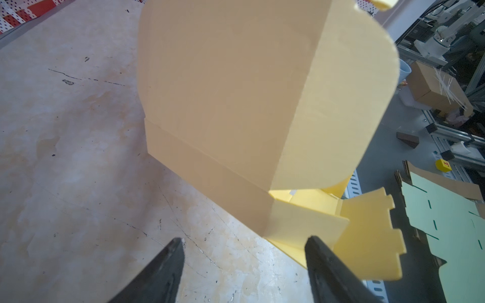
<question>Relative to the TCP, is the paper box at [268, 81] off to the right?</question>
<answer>Yes.</answer>
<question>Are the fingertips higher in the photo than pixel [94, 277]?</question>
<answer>Yes.</answer>
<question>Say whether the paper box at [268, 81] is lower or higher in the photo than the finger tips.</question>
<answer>Higher.</answer>
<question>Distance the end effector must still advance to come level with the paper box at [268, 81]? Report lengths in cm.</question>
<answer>1.7 cm.</answer>
